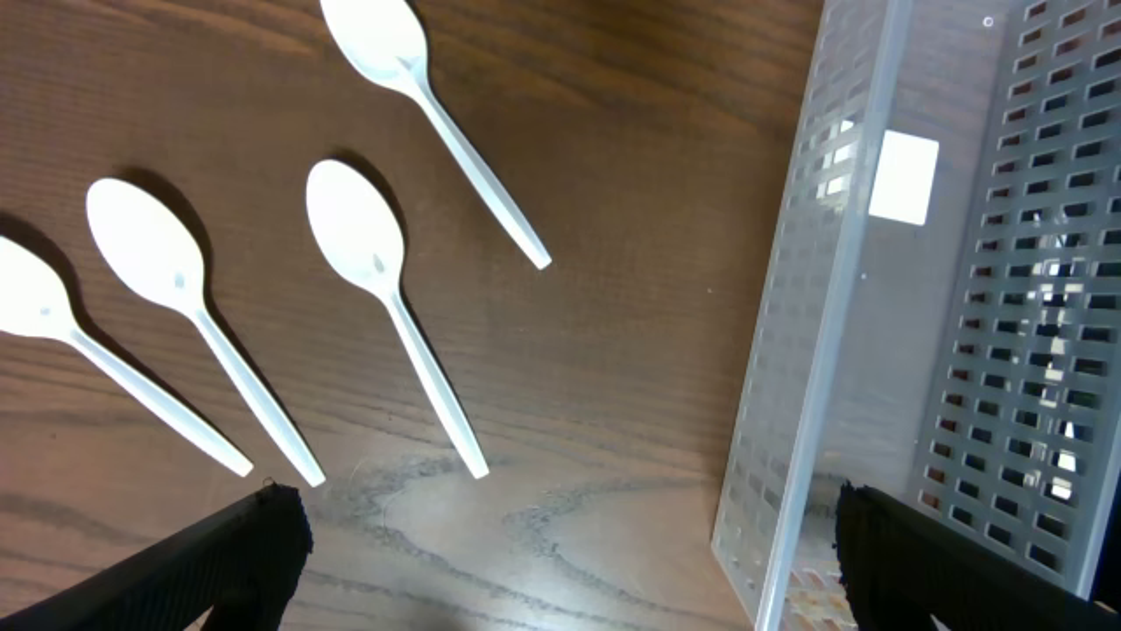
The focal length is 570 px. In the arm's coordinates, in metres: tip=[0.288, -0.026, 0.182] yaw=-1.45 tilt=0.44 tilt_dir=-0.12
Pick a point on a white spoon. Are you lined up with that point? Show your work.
White spoon: at (37, 314)
Spot straight below the gripper: (520, 371)
Gap right in the image ≈ -0.220 m
Gap up in the image ≈ 0.027 m
Image right, in the arm's axes = (cos(yaw), sin(yaw)) = (cos(-1.45), sin(-1.45)) = (0.121, -0.993)
Image up, in the arm's axes = (-sin(yaw), cos(yaw)) = (0.993, 0.121)
Move = gap right × image right + gap up × image up = -0.220 × (0.121, -0.993) + 0.027 × (0.993, 0.121) = (0.000, 0.222) m
Goal = tip + move = (0.288, -0.026) + (0.000, 0.222) = (0.288, 0.196) m
Length of the move = √(0.000² + 0.222²) = 0.222 m
Lined up (within 0.02 m)? 0.222 ≥ 0.02, so no
